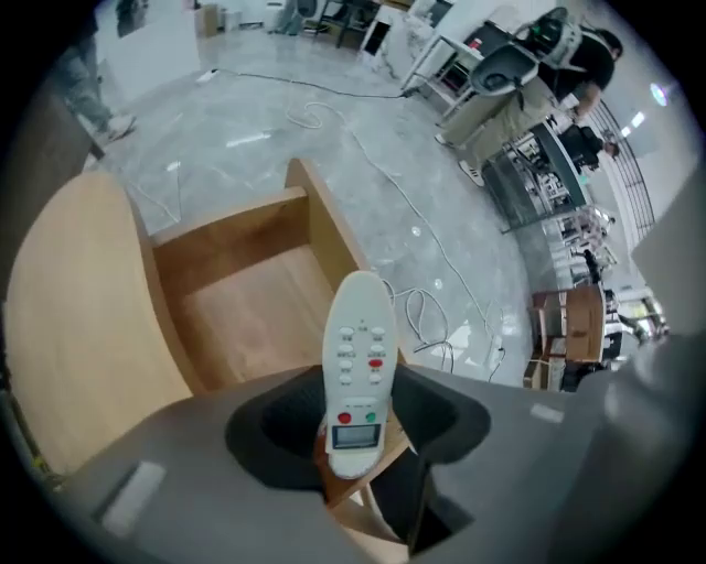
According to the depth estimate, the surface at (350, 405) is 8 centimeters from the camera.
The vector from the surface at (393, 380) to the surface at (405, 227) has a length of 73 centimeters.
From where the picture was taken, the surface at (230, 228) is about 13 centimeters away.
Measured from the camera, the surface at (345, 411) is 8 centimeters away.
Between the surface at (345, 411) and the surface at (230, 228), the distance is 18 centimeters.
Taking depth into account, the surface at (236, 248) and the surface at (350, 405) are 18 centimeters apart.
